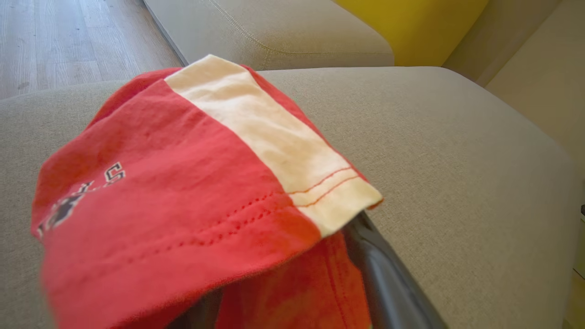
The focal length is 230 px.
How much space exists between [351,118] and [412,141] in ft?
0.301

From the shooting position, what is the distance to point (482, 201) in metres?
0.265

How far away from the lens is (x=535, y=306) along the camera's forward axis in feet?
0.624

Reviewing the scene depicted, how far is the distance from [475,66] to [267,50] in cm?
74.5

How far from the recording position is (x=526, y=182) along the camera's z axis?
0.321 m

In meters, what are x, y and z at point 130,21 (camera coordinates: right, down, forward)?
(-0.784, -0.688, 1.060)

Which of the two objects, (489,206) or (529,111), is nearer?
(489,206)

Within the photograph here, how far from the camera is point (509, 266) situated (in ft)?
0.694

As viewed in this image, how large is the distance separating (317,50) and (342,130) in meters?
0.318

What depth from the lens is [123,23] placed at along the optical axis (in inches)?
40.66

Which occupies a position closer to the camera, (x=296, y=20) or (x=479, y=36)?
(x=296, y=20)

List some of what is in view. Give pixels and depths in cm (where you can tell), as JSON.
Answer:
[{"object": "seat", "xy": [457, 160], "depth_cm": 30.8}, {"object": "jersey", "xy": [173, 183]}]

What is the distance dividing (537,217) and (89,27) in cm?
153.9

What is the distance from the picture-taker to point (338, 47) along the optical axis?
555mm

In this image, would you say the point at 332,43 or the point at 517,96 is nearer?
the point at 332,43

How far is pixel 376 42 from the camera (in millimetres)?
635

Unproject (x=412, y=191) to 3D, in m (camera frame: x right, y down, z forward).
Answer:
(0.132, 0.031, 0.245)

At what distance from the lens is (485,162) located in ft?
1.067
